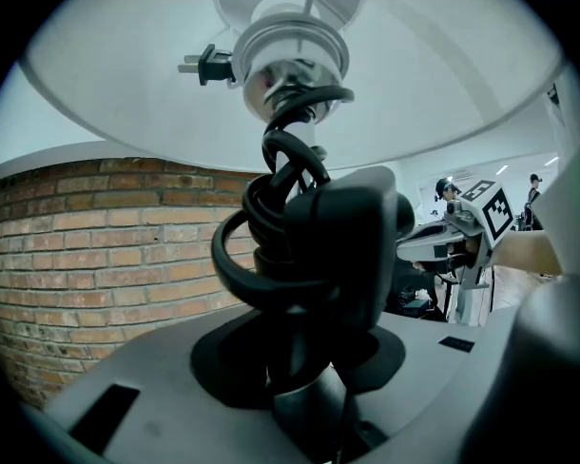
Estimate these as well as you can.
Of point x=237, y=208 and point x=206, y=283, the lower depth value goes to point x=206, y=283.
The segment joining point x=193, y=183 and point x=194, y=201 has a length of 2.4 in.
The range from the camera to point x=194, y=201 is 16.5 in.
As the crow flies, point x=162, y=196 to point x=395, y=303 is 66.4 in.
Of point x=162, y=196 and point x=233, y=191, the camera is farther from point x=233, y=191.
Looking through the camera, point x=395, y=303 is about 40.8 in away.
